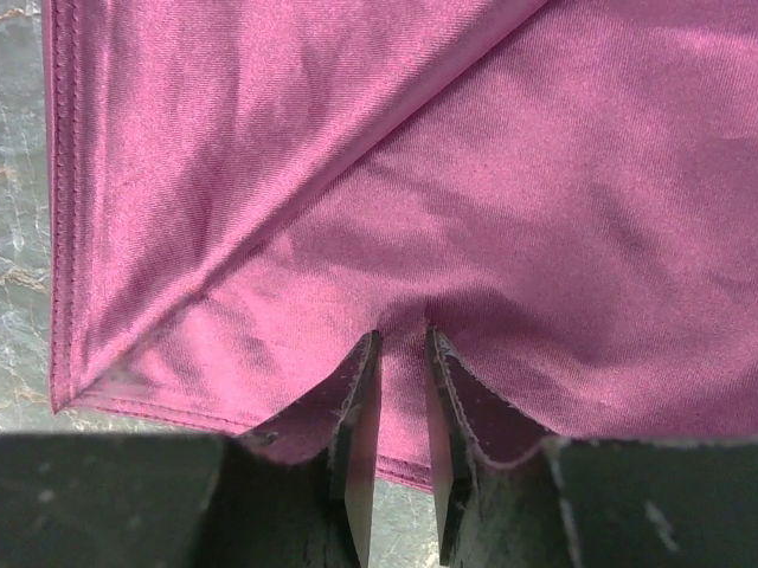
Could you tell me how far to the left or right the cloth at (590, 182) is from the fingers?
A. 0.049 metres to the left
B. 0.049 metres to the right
B. 0.049 metres to the right
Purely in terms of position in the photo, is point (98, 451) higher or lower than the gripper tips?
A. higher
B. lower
B. lower
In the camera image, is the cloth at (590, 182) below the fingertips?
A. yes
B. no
B. no
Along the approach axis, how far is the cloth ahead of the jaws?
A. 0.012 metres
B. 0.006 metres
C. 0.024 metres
C. 0.024 metres
